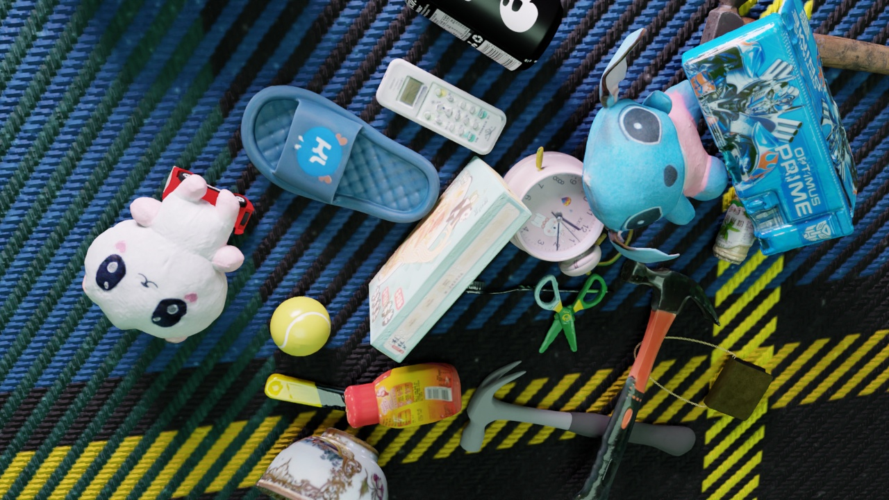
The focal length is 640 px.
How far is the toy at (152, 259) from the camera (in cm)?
63.7
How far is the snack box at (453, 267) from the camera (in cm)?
65.0
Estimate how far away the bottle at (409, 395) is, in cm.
74.9
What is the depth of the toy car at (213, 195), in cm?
66.3
